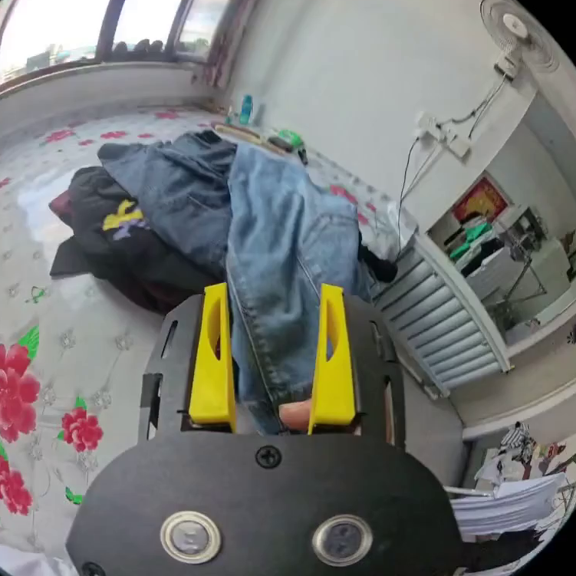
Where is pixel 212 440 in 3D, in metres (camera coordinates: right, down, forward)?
(-0.018, 0.040, 0.046)

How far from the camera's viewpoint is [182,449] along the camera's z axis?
0.042 metres

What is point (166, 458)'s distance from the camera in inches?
1.55

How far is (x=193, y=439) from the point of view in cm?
4.5

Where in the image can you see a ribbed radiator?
(443, 329)

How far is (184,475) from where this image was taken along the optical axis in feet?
0.121

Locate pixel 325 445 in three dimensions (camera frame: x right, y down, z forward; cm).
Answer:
(1.1, 4.0, 4.7)

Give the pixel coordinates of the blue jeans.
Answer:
(283, 259)

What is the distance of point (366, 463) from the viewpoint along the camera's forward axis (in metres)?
0.043

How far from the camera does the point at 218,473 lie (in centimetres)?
3.9

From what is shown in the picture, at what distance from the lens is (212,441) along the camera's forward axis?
4.5cm

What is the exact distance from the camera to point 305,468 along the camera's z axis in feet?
0.139
